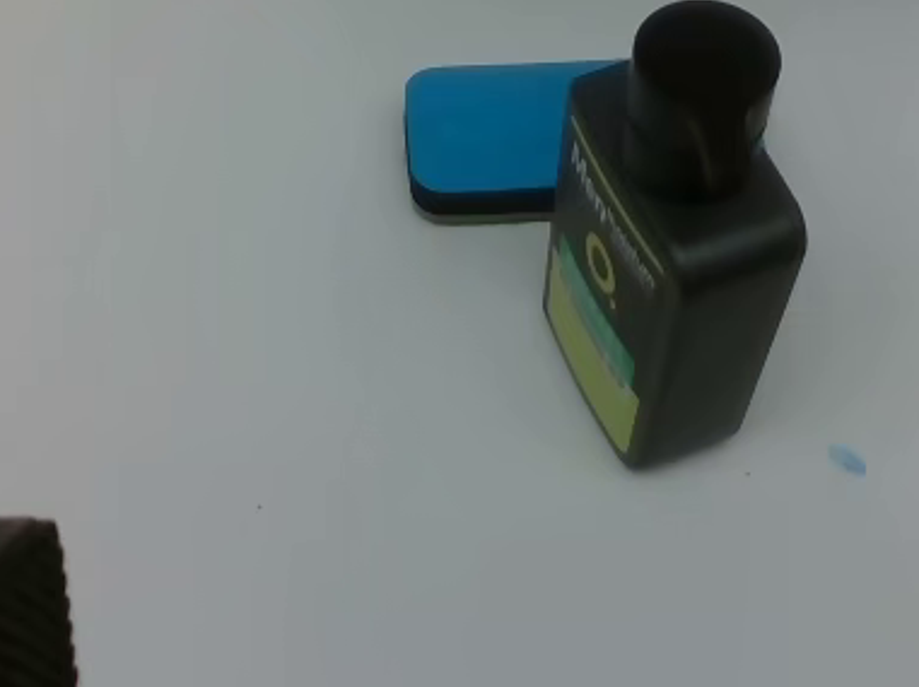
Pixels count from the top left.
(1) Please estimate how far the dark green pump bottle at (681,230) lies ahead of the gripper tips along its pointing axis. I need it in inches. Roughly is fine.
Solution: ~8 in.
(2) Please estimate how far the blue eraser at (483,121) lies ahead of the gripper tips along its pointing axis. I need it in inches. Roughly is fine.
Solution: ~13 in.
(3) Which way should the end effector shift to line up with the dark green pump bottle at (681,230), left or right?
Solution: Right.
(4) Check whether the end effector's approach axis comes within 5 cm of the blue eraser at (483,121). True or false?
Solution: False.
